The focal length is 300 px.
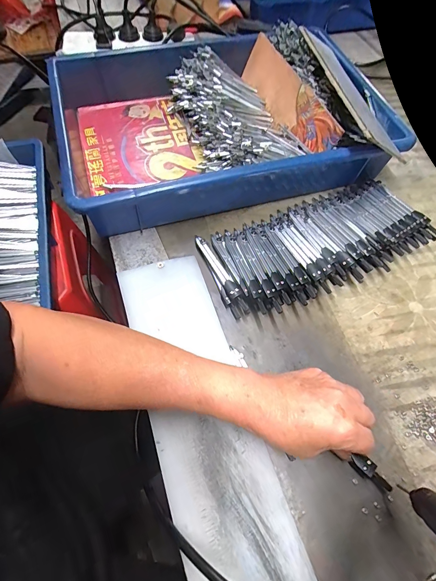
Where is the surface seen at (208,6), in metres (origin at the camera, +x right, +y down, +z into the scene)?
(-0.019, -0.533, 0.573)

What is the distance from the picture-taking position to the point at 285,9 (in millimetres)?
541

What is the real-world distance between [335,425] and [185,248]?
0.244 m

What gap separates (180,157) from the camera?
0.435m

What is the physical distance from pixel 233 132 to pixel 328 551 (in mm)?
449

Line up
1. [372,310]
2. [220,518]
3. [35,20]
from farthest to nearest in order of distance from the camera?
[35,20] → [372,310] → [220,518]

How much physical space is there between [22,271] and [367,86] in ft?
1.941

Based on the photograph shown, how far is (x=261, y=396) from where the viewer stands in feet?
0.800

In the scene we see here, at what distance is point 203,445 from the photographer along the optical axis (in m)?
0.274

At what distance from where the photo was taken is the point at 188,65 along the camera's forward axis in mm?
436

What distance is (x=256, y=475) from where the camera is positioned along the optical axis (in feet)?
0.867

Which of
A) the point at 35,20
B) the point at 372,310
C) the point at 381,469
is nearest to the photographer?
the point at 381,469

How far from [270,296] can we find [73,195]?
0.737ft

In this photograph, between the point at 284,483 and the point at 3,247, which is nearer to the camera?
the point at 284,483

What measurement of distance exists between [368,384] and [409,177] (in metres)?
0.316

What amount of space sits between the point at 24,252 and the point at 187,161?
31.4 cm

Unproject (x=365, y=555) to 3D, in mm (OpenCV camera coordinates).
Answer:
(122, 218, 251)

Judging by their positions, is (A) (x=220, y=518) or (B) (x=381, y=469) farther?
(B) (x=381, y=469)

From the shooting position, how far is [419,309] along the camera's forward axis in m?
0.357

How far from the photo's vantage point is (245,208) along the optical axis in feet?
1.347

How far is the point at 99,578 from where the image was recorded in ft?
0.934

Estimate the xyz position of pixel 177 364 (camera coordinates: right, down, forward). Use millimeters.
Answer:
(-33, 60, 246)

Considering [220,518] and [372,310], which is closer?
[220,518]
